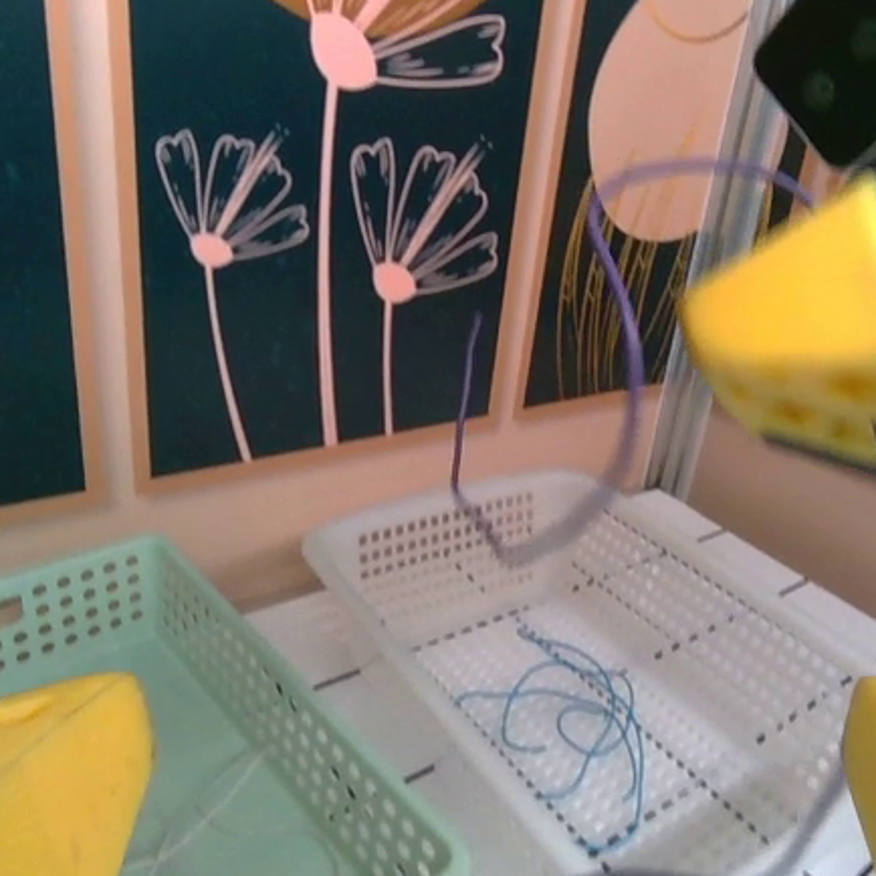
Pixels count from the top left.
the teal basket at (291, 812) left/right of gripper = left
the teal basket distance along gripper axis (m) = 0.242
